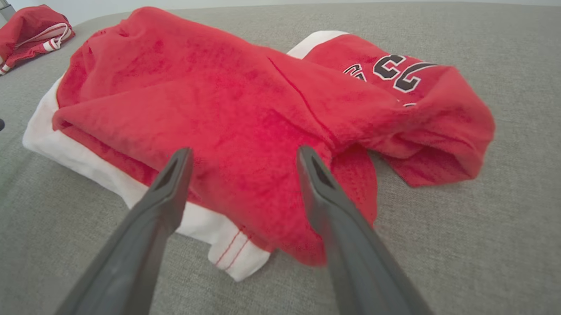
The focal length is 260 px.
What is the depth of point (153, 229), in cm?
7.4
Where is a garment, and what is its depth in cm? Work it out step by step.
Pixel: (232, 106)
Endpoints: (215, 266), (285, 53)
Span in pixels = sqrt((285 - 215)**2 + (266 - 53)**2) = 224 px
Physical span ~ 12.7 cm
Depth = focal length * physical span / span in pixels = 260 * 12.7 / 224 = 14.7 cm
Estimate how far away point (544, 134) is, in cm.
13.9
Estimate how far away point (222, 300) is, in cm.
12.3
